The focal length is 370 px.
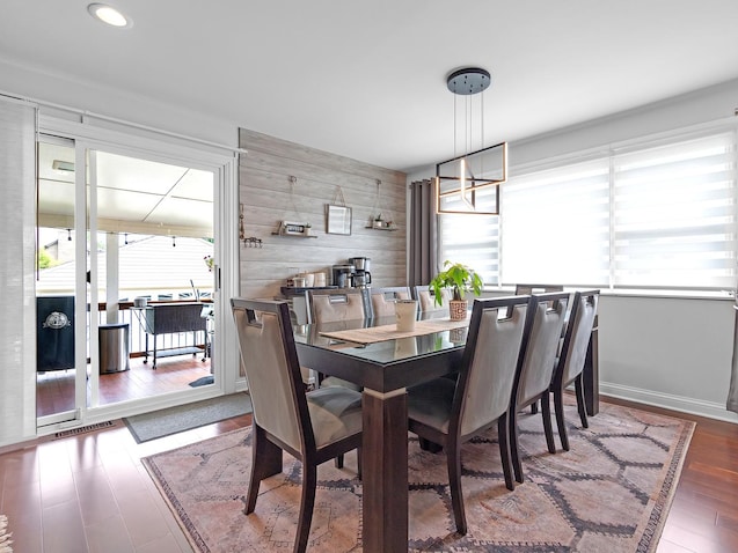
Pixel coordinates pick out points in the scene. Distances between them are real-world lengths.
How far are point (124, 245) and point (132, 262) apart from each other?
0.29m

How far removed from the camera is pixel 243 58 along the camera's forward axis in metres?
2.41

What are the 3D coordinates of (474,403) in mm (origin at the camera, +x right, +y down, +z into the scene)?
(451, 543, 1588)

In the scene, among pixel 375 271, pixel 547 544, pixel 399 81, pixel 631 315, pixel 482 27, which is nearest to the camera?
pixel 547 544

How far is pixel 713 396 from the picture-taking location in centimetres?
283

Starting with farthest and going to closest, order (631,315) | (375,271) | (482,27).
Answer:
(375,271) > (631,315) > (482,27)

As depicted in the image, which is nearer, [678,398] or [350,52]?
[350,52]

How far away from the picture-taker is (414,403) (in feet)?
5.88

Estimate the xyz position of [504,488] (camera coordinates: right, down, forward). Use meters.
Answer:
(0.69, 1.07, 1.88)

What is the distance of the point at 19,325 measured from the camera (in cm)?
241

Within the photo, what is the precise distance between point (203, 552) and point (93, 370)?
1993mm

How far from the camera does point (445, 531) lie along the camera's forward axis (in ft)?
5.10

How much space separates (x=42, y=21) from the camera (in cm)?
203

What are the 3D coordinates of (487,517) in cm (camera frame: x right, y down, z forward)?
(53, 107, 165)

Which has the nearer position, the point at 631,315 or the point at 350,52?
the point at 350,52

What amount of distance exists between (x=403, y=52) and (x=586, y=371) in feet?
8.69

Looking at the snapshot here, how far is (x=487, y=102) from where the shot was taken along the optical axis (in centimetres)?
305

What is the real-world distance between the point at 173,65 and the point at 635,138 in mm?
3705

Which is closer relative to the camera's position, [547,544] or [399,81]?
[547,544]

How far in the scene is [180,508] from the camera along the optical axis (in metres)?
1.73

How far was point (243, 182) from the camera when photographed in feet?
11.7

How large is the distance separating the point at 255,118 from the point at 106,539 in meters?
3.11

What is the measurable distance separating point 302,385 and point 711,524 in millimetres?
1861
